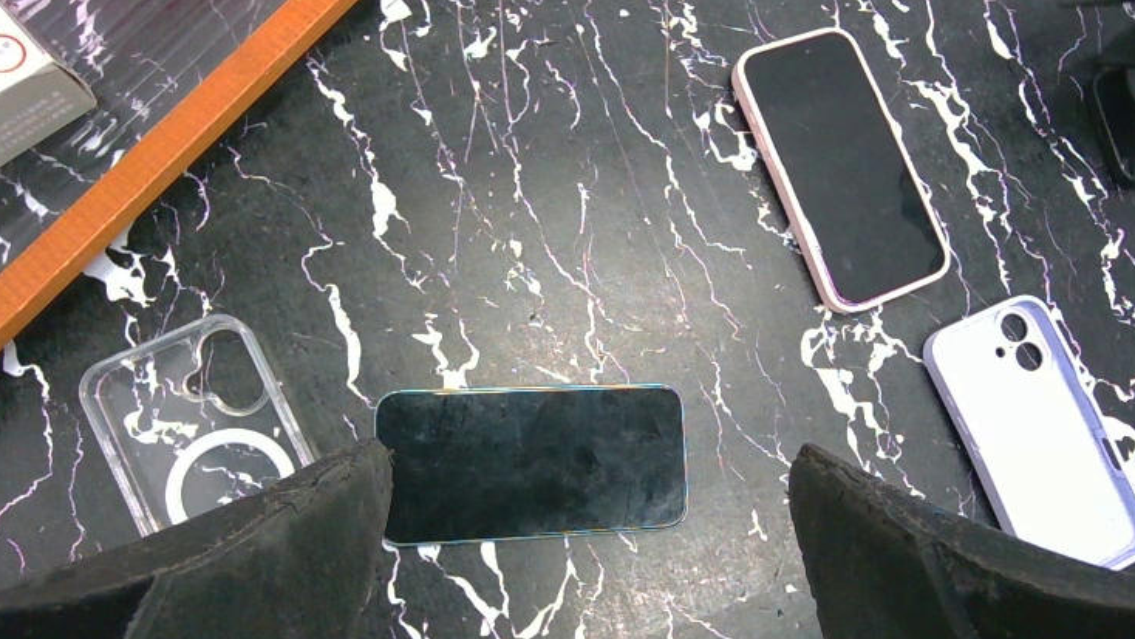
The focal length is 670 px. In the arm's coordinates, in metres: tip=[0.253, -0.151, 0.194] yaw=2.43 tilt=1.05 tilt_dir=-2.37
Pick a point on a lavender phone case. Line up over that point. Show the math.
Lavender phone case: pixel (1063, 497)
Spot straight below the gripper: (538, 473)
Gap right in the image: about 0.281 m
Gap up in the image: about -0.012 m
Image right, in the arm's axes = (cos(yaw), sin(yaw)) = (cos(2.43), sin(2.43)) = (-0.757, 0.653)
Image up, in the arm's axes = (-sin(yaw), cos(yaw)) = (-0.653, -0.757)
Move = gap right * image right + gap up * image up = 0.281 * (-0.757, 0.653) + (-0.012) * (-0.653, -0.757) = (-0.205, 0.193) m
New position = tip + move = (0.253, -0.151) + (-0.205, 0.193) = (0.048, 0.042) m
Length of the move = sqrt((-0.205)^2 + 0.193^2) = 0.282 m
Lined up already (within 0.02 m)? 0.282 >= 0.02, so no
